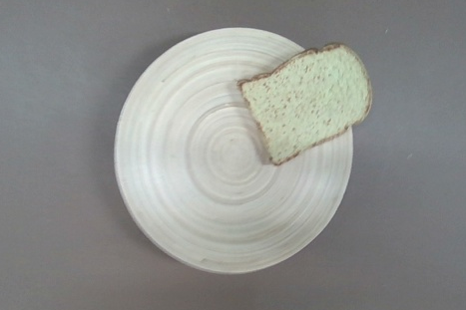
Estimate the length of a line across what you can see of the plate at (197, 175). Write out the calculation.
Physical span ≈ 30.3 cm
Edges: (167, 52), (291, 255)
Span in the image = sqrt((291 - 167)^2 + (255 - 52)^2) = 238 px
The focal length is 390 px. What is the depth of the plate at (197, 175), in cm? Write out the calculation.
Distance from the camera = focal length * physical span / span in the image = 390 * 30.3 / 238 = 49.7 cm
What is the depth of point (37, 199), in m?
0.48
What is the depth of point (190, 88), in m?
0.47
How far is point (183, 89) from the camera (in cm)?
46.5
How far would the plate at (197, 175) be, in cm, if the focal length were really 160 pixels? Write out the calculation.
Distance from the camera = focal length * physical span / span in the image = 160 * 30.3 / 238 = 20.4 cm
